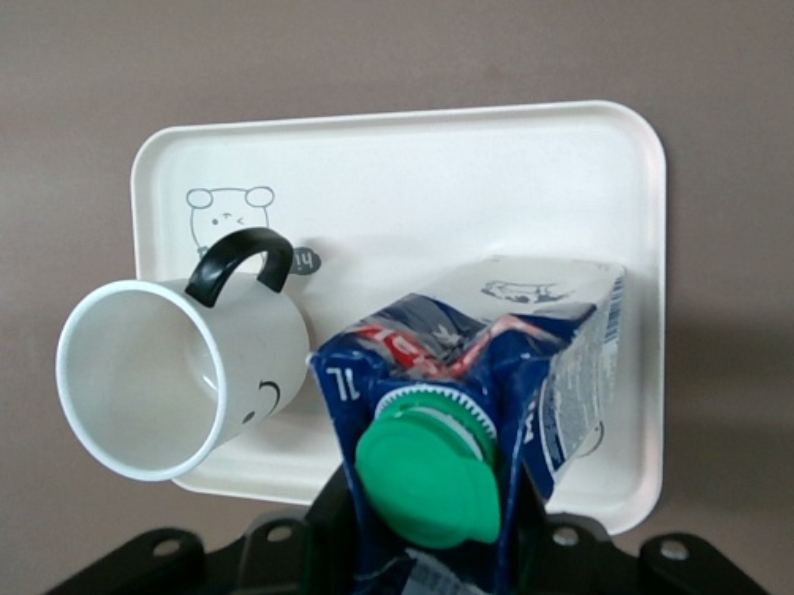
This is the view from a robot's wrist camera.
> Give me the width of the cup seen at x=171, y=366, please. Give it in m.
0.079 meters
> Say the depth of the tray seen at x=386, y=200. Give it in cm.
33.4 centimeters
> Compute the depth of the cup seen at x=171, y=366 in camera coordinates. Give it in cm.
34.8 centimeters
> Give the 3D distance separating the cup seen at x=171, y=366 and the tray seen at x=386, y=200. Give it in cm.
15.7 centimeters
